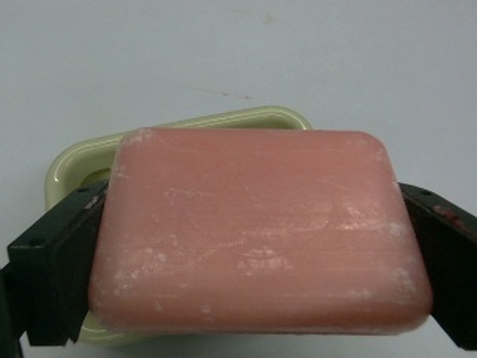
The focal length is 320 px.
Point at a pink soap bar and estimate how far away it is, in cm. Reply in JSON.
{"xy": [257, 242], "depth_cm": 6.9}
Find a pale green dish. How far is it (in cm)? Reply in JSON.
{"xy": [81, 167], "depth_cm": 14.3}
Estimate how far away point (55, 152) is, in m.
0.176
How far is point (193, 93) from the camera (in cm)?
19.7
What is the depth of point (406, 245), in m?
0.070
